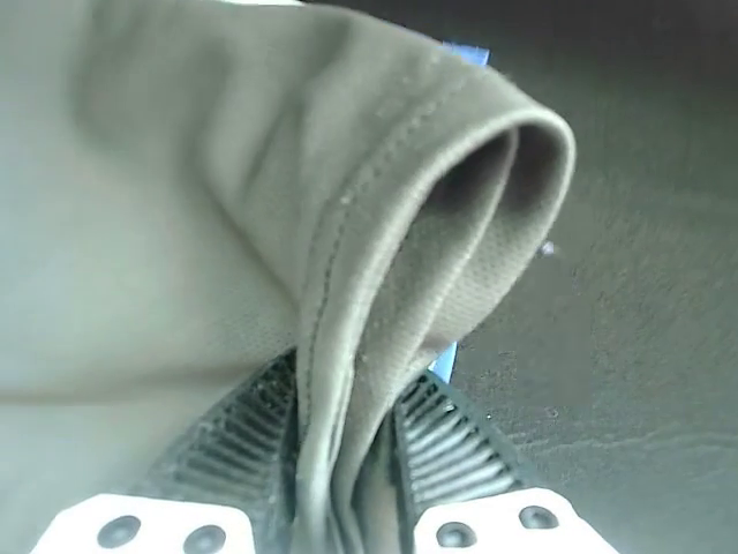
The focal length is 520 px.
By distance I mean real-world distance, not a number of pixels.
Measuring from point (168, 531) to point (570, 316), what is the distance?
25.2 cm

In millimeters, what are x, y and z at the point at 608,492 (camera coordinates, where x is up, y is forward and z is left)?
(-120, 286, -133)

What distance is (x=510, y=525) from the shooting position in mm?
70

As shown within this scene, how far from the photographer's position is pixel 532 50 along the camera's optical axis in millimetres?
278

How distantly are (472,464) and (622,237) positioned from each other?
25.2 centimetres

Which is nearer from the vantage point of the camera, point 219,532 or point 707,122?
point 219,532

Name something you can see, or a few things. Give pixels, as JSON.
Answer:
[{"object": "grey shirt", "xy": [173, 209]}]

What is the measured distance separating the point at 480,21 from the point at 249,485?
0.843ft

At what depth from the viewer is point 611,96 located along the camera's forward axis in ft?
0.965

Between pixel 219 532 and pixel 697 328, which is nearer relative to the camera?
pixel 219 532

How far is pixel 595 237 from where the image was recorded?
0.288 m

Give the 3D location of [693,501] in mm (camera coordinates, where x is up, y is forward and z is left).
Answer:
(-136, 309, -195)

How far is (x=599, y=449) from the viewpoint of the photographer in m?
0.284

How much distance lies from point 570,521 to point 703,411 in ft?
0.993

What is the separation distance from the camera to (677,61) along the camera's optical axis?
0.312m

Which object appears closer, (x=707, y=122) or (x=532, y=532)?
(x=532, y=532)

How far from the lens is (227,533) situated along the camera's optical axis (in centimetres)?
6.8

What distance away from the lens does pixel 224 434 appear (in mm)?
89
